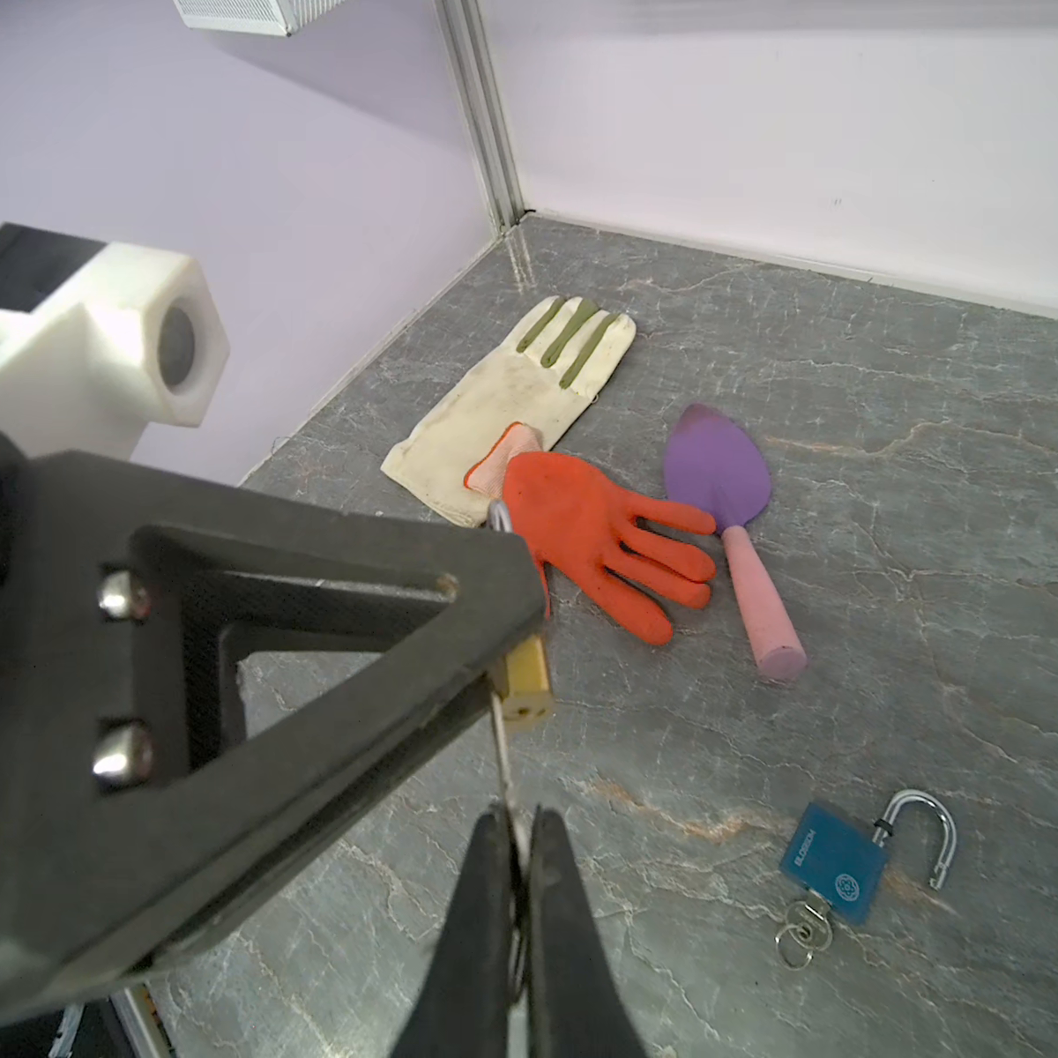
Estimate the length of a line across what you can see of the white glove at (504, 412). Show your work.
Actual size ≈ 24.1 cm
Edge pixels: (421, 500), (603, 310)
Size in pixels = sqrt((603 - 421)^2 + (500 - 310)^2) = 263 px
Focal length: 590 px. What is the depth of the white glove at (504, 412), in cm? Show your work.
Distance from the camera = focal length * actual size / size in pixels = 590 * 24.1 / 263 = 54.1 cm
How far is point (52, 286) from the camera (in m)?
0.127
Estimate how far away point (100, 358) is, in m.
0.128
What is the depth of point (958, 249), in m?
0.492
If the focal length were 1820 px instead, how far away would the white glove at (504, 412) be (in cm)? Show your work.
Distance from the camera = focal length * actual size / size in pixels = 1820 * 24.1 / 263 = 166.8 cm
